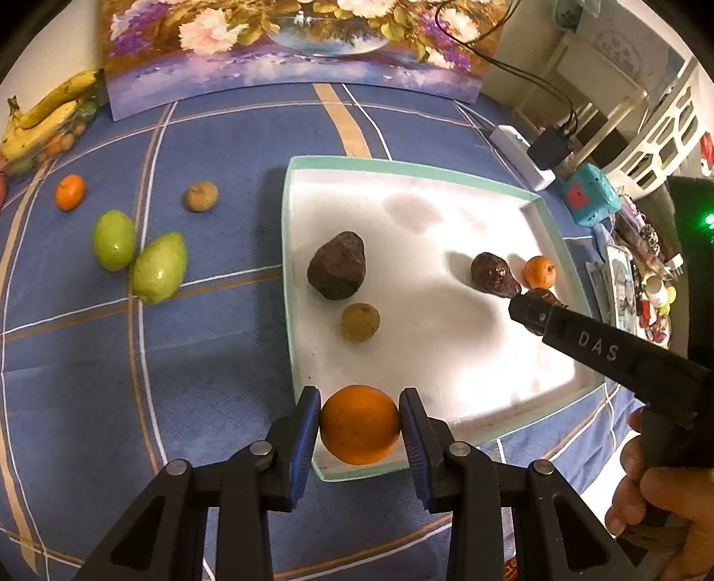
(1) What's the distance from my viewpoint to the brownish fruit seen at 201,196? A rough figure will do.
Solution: 8in
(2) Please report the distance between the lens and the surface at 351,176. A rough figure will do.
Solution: 9in
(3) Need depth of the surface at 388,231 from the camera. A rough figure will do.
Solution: 9in
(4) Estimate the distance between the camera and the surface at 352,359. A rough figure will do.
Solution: 7in
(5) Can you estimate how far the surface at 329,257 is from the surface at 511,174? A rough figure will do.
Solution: 13in
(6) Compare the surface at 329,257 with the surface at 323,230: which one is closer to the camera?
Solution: the surface at 329,257
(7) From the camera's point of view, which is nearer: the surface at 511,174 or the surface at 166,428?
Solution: the surface at 166,428
